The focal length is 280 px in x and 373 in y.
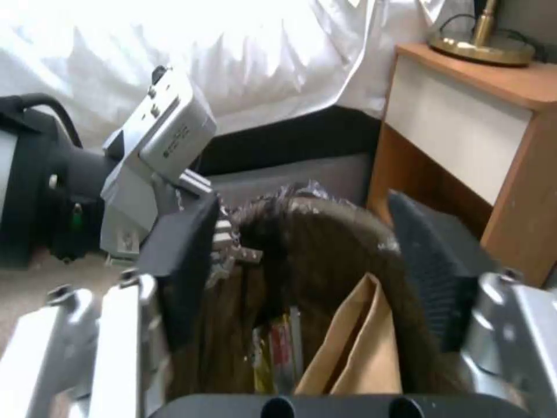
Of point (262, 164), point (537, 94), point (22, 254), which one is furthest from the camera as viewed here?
point (262, 164)

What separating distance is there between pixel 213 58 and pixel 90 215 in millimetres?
461

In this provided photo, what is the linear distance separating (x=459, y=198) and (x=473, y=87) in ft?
1.609

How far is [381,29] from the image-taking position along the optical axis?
73.7 centimetres

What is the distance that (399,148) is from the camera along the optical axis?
2.877 feet

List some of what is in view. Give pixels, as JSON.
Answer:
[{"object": "brown paper bag", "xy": [354, 349]}]

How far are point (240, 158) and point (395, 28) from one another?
480 millimetres

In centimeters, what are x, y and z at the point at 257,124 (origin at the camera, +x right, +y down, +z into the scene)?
(-5.7, -15.3, 70.1)

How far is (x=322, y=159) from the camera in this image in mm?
842

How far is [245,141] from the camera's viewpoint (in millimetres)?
727

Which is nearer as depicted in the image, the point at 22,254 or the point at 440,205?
the point at 22,254

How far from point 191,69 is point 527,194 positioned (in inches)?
26.76

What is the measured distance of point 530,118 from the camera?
18.06 inches

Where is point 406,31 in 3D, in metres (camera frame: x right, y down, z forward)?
(0.334, -0.350, 0.750)

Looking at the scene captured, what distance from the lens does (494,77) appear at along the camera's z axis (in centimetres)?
53.6

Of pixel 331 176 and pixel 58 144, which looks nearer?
pixel 58 144

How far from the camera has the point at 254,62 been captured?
2.100ft

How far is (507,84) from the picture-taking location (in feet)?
1.657
